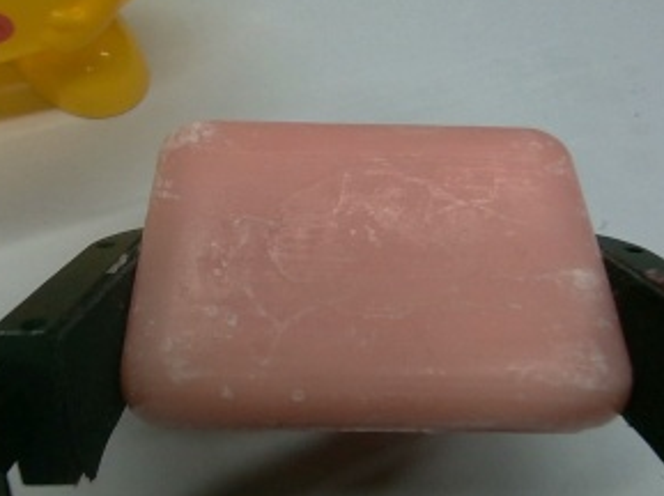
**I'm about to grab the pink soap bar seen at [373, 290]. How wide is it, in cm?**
Somewhere near 4.9 cm.

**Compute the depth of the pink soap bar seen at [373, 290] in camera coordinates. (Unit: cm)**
It's roughly 7.3 cm from the lens.

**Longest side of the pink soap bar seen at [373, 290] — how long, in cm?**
I'd say 7.1 cm.

